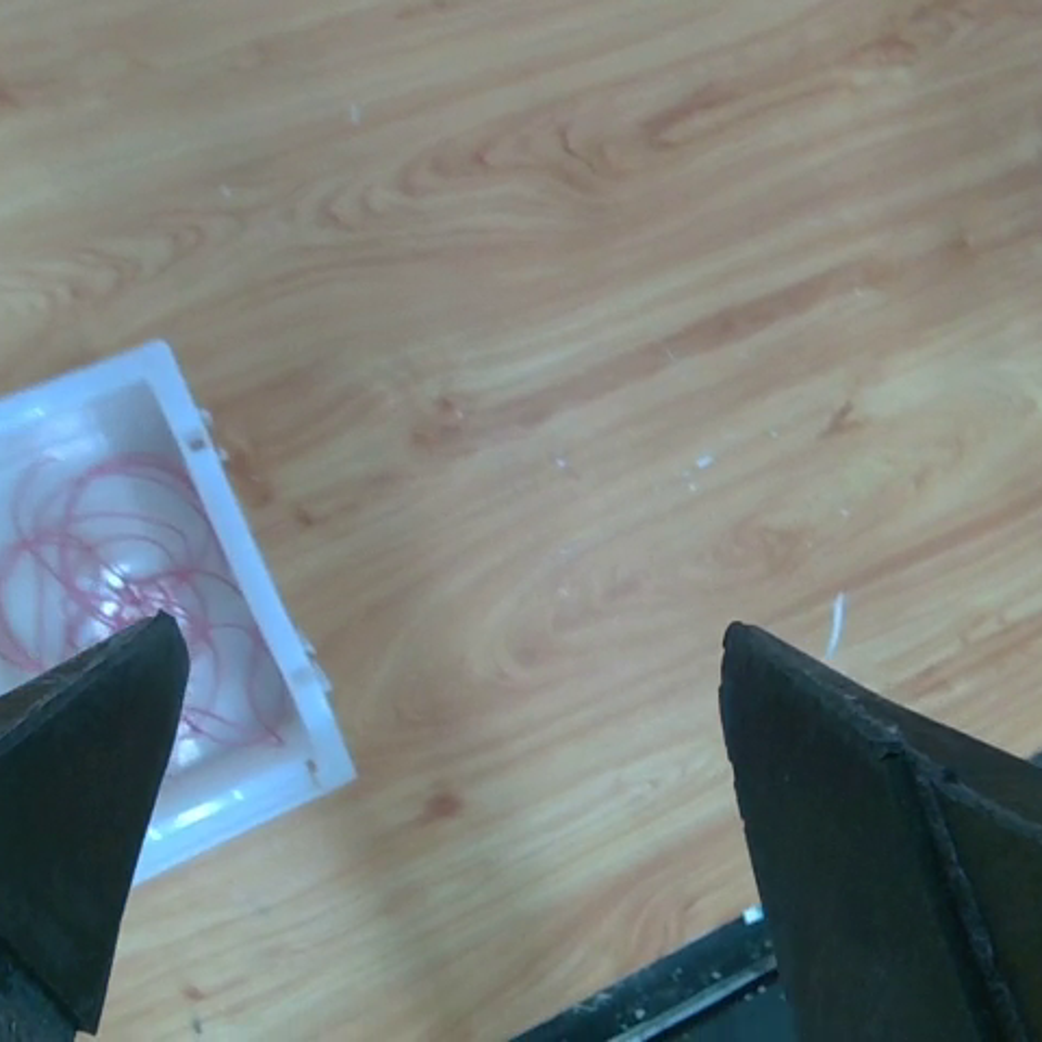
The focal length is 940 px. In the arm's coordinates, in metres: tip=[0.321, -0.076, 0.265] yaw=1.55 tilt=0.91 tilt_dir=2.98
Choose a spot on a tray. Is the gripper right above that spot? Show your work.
Tray: pixel (252, 569)
Spot straight below the gripper: (332, 573)
Offset right in the picture ≈ -0.032 m
Offset up in the picture ≈ 0.003 m
Picture right, in the arm's axes = (cos(yaw), sin(yaw)) = (cos(1.55), sin(1.55)) = (0.021, 1.000)
Picture up, in the arm's axes = (-sin(yaw), cos(yaw)) = (-1.000, 0.021)
Move = offset right × picture right + offset up × picture up = -0.032 × (0.021, 1.000) + 0.003 × (-1.000, 0.021) = (-0.004, -0.032) m
Target = tip + move = (0.321, -0.076) + (-0.004, -0.032) = (0.317, -0.108) m
Length of the move = √((-0.004)² + (-0.032)²) = 0.032 m
Lined up (within 0.02 m)? 0.032 ≥ 0.02, so no
